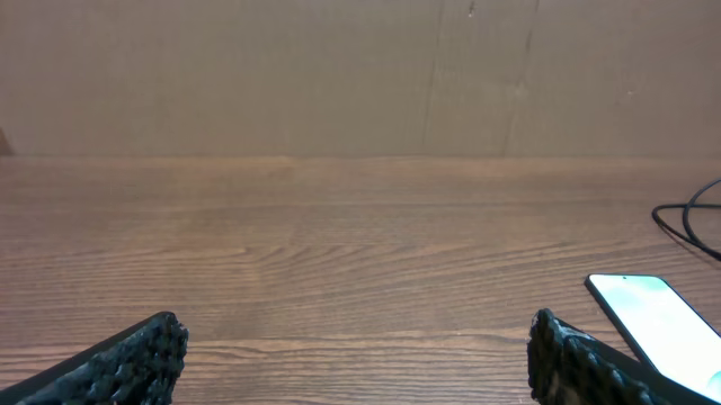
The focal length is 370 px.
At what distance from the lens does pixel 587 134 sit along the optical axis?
638mm

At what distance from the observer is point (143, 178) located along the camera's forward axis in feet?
1.752

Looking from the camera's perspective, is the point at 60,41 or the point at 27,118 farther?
the point at 27,118

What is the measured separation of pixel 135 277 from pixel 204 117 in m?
0.310

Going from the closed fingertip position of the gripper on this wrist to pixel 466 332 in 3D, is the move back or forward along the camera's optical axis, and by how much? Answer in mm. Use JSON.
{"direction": "forward", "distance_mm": 212}

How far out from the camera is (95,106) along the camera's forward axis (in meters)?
0.561

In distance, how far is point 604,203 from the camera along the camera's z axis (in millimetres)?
507

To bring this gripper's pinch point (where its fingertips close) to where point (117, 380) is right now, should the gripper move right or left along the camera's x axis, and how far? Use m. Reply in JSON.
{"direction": "left", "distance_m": 0.049}

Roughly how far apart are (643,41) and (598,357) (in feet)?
2.290

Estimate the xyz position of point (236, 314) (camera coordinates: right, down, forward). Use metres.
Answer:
(-0.109, 0.097, 0.318)

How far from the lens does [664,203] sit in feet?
1.679

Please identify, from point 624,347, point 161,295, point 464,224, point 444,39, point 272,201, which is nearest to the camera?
point 624,347

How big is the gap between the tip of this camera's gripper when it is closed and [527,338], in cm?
26.3

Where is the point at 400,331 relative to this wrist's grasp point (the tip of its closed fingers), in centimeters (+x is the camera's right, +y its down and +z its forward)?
(3.4, 7.4, 21.1)

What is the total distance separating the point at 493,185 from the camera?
547mm

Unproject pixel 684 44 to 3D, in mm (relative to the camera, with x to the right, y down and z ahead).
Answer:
(513, -253, 576)

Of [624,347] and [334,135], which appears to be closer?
[624,347]

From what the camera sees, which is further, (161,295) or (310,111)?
(310,111)

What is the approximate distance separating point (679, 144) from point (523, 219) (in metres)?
0.442

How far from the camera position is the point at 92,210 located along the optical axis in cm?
45.5

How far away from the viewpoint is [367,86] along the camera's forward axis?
57.5cm

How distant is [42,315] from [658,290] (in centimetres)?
55.8

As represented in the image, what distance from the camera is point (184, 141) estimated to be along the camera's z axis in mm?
597

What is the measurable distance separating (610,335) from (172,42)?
2.080 feet

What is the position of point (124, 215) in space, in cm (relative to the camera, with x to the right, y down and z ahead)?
(-29.1, 1.5, 44.7)

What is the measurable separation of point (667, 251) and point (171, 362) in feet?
1.673

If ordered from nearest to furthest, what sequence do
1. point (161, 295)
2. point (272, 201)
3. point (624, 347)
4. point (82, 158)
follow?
point (624, 347) → point (161, 295) → point (272, 201) → point (82, 158)
